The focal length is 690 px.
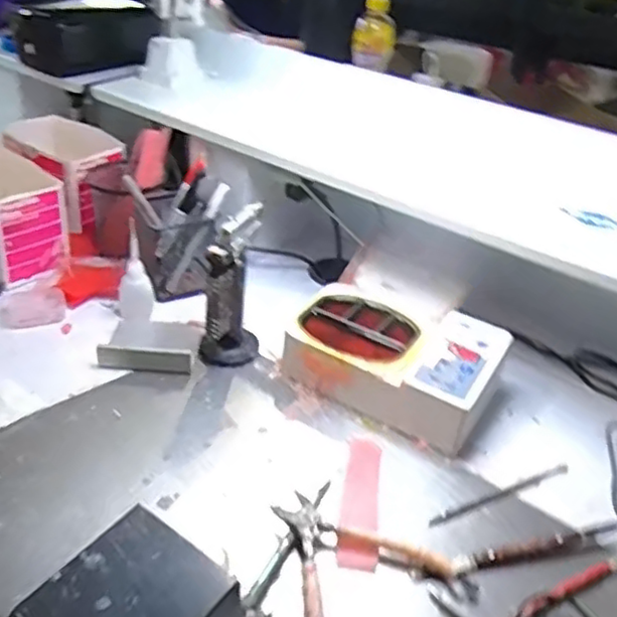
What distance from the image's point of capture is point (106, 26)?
0.861 meters

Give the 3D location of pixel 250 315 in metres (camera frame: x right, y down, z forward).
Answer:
(-0.073, 0.009, 0.858)

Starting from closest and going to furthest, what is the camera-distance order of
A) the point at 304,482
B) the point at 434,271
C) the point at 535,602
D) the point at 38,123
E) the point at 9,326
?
the point at 535,602 < the point at 304,482 < the point at 9,326 < the point at 434,271 < the point at 38,123

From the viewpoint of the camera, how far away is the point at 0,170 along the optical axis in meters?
0.814

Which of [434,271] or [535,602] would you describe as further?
[434,271]

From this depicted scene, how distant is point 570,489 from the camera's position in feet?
1.927

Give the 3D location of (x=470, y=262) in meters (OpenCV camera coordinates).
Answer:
(0.183, -0.052, 0.780)

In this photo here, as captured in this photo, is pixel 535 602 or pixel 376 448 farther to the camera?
pixel 376 448

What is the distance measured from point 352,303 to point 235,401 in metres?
0.155

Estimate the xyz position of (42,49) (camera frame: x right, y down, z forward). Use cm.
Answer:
(-34.1, -33.2, 86.2)

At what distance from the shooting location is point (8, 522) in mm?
505

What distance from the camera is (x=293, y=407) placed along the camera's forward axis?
25.23 inches

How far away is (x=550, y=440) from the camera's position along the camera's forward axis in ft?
2.067

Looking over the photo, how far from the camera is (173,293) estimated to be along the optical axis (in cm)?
75.8

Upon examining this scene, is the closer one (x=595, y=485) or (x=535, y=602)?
(x=535, y=602)

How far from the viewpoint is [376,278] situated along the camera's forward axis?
77.3 centimetres

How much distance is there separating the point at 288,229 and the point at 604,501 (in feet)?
1.598

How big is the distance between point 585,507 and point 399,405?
16.9cm

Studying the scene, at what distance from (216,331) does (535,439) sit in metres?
0.310

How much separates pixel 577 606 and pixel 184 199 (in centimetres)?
52.2

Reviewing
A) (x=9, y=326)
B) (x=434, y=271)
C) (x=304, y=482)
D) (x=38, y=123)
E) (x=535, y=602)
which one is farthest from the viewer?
(x=38, y=123)

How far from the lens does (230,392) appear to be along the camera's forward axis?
2.110ft

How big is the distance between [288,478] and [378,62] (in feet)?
2.970
